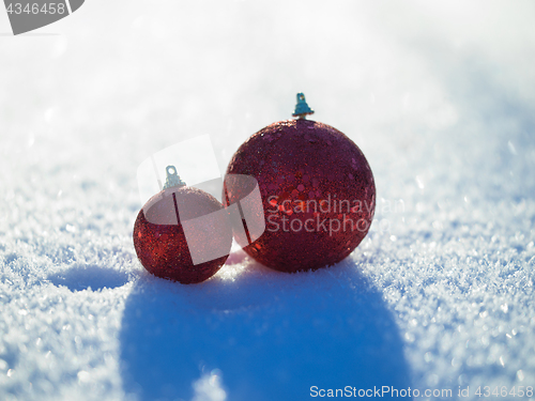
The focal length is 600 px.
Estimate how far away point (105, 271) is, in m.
0.250
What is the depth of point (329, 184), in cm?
23.0
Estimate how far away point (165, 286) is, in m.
0.235
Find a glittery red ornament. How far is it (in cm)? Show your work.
Pixel: (305, 193)
Endpoints: (301, 94), (324, 265)
Size in the image = sqrt((324 - 301)^2 + (265 - 94)^2) = 173 px
True size ≈ 6.8 cm
Distance from the camera = focal length * true size / size in the image = 600 * 6.8 / 173 = 23.6 cm
